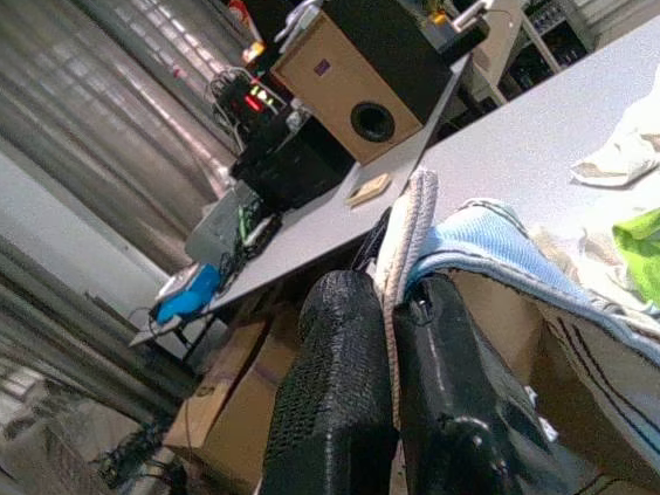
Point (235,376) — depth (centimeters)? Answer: I'd say 119 cm.
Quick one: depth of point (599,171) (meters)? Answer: The camera is 0.47 m from point (599,171).
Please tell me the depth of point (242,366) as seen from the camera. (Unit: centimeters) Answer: Roughly 121 cm from the viewpoint.
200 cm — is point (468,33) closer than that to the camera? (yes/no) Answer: yes
